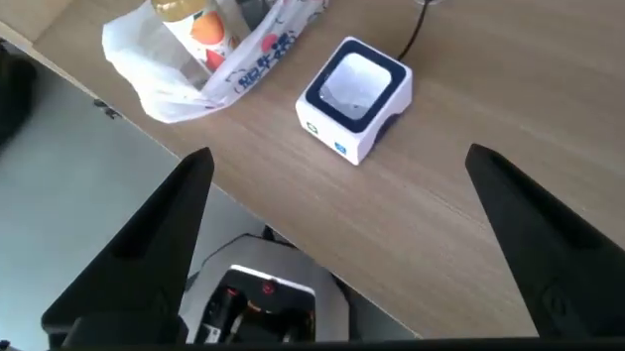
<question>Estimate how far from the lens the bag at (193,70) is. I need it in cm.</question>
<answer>The bag at (193,70) sits about 48.3 centimeters away.</answer>
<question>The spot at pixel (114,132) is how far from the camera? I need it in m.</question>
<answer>I'd say 1.425 meters.</answer>
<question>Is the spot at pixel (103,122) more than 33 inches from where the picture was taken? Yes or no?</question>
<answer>yes</answer>
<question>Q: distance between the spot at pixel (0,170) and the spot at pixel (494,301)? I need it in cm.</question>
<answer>Roughly 199.1 centimeters in a straight line.</answer>
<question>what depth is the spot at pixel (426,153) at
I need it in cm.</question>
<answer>Roughly 38.6 centimeters from the viewpoint.</answer>
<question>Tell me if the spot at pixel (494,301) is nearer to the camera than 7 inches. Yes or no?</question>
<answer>no</answer>
